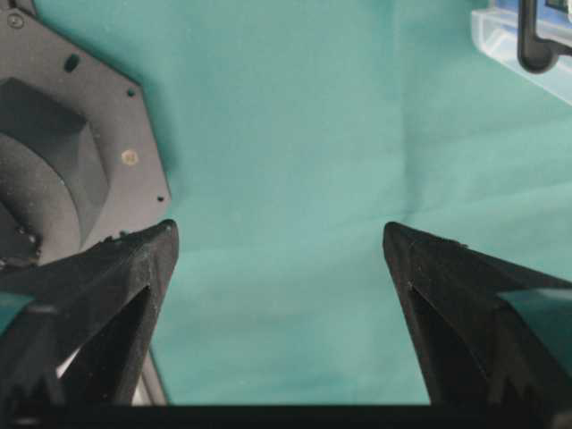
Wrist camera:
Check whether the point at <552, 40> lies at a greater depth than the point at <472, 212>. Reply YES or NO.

NO

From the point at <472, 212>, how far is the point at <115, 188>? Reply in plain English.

distance from the point at <472, 212> to the point at <115, 188> is roughly 28.7 cm

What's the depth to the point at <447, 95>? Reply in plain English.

The camera is separated from the point at <447, 95> by 42.4 cm.

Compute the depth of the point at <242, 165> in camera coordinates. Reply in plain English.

Looking through the camera, the point at <242, 165> is about 43.2 cm away.

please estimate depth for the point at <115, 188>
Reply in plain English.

The point at <115, 188> has a depth from the camera of 41.3 cm.

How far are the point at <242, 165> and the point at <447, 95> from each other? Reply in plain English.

The point at <242, 165> and the point at <447, 95> sit about 16.2 cm from each other.

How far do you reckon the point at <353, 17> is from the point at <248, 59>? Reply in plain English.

The segment joining the point at <353, 17> and the point at <248, 59> has a length of 7.7 cm.

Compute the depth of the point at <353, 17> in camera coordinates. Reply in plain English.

Seen from the camera, the point at <353, 17> lies at a depth of 39.1 cm.

